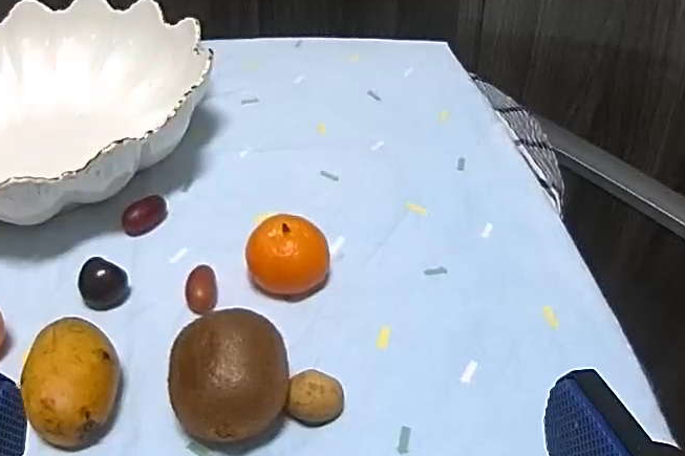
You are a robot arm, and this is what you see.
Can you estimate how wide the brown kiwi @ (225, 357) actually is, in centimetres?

That'd be about 5.2 cm.

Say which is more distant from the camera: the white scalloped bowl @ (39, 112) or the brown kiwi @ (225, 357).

The white scalloped bowl is the more distant one.

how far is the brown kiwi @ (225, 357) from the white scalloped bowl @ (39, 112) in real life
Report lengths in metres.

The distance is about 0.344 m.

